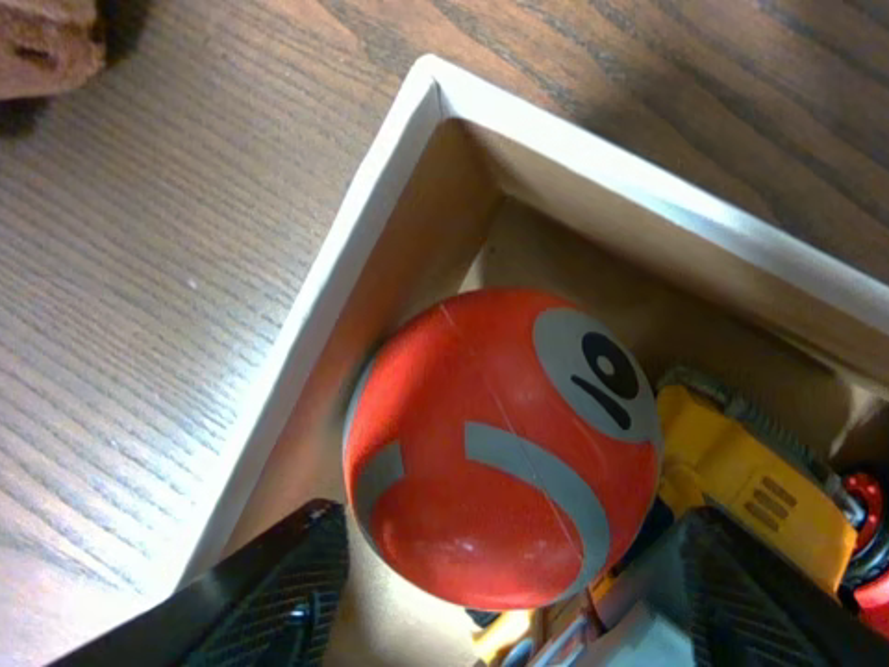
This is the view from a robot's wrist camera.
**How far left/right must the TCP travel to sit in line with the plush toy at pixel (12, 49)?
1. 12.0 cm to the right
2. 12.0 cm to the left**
2. 12.0 cm to the left

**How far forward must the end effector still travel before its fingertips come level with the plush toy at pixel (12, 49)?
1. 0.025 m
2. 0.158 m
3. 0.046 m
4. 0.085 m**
4. 0.085 m

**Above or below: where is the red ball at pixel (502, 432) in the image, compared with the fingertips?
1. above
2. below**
1. above

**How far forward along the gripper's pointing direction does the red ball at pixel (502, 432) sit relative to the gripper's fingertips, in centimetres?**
0.7 cm.

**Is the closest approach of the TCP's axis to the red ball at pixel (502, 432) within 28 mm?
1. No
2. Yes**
2. Yes

